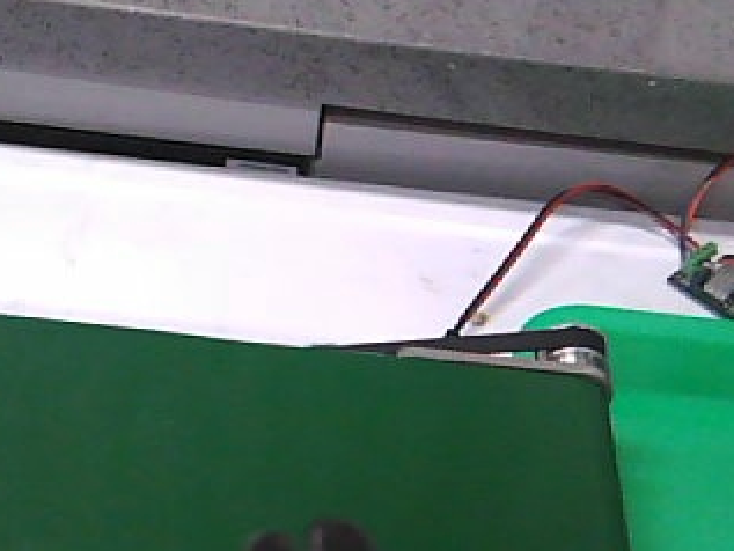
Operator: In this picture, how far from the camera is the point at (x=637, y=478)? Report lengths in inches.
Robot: 19 inches
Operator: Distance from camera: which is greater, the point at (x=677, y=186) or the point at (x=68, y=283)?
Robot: the point at (x=677, y=186)
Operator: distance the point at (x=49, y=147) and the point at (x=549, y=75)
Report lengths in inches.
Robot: 10 inches
